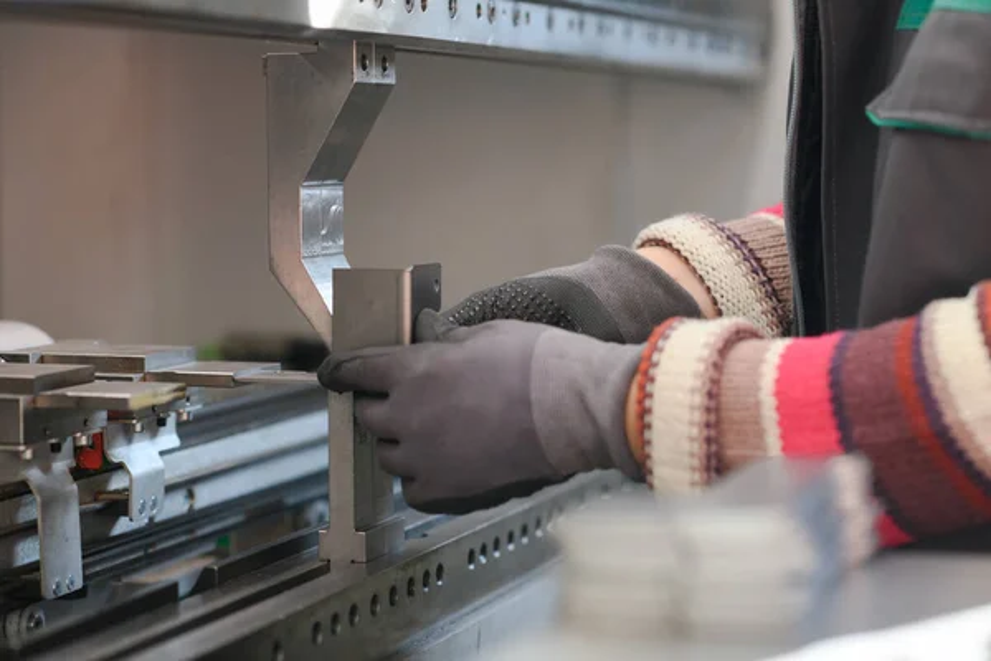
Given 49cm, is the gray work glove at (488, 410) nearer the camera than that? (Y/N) N.
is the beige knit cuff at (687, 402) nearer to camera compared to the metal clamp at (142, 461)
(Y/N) Y.
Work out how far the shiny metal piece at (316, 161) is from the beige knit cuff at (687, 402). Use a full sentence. From the shiny metal piece at (316, 161) to the beige knit cuff at (687, 402) it is 372mm.
